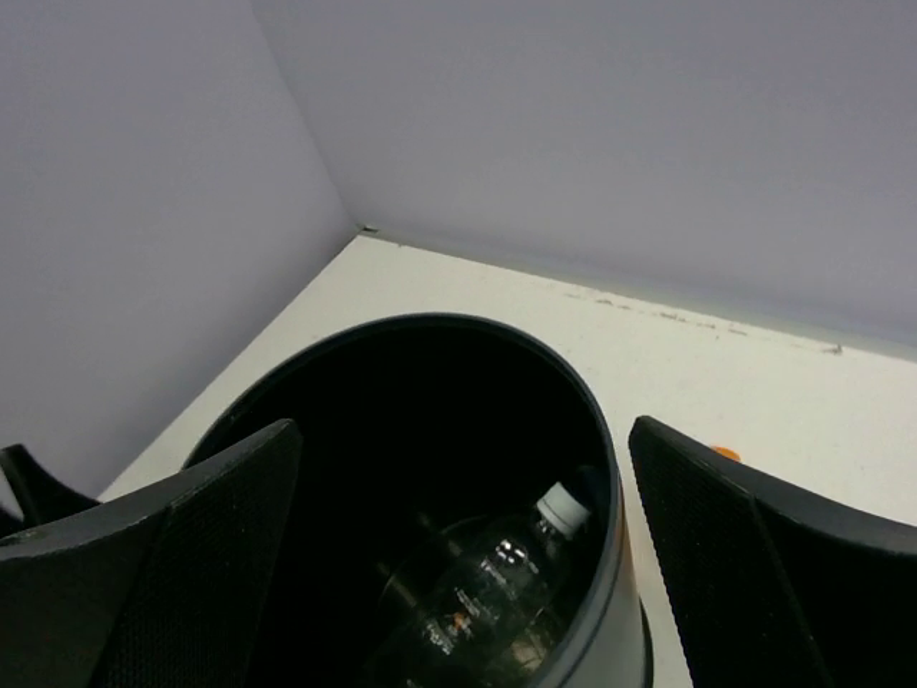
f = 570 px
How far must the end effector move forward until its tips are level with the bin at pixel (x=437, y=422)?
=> About 12.4 cm
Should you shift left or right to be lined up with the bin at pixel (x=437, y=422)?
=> Left
